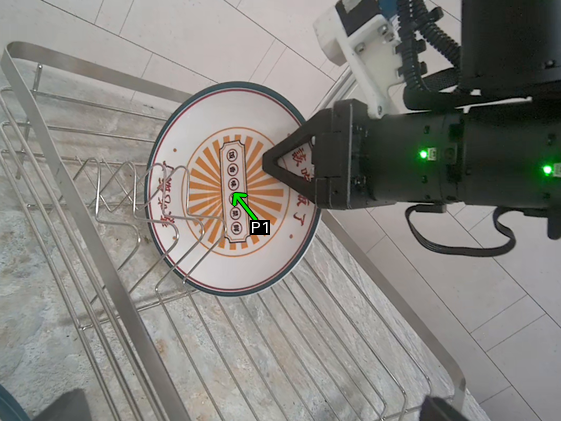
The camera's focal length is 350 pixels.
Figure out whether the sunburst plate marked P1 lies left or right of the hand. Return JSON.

{"result": "left"}

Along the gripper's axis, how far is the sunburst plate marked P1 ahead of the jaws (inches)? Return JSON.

{"result_in": 9.5}

